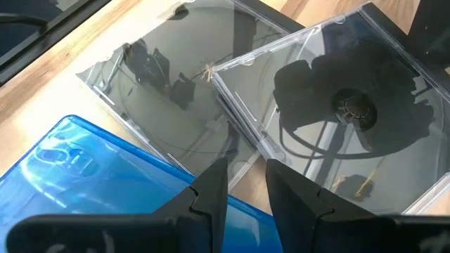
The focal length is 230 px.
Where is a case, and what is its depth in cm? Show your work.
Position in the image: (336, 101)
Endpoints: (278, 40), (421, 194)
Size in pixels = √((421 − 278)² + (194 − 40)²) = 210 px
Real size ≈ 12.2 cm
Distance = focal length × real size / size in pixels = 230 × 12.2 / 210 = 13.4 cm
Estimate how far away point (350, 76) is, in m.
0.15
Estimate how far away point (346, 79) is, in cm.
14.5
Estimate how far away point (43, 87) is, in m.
0.15
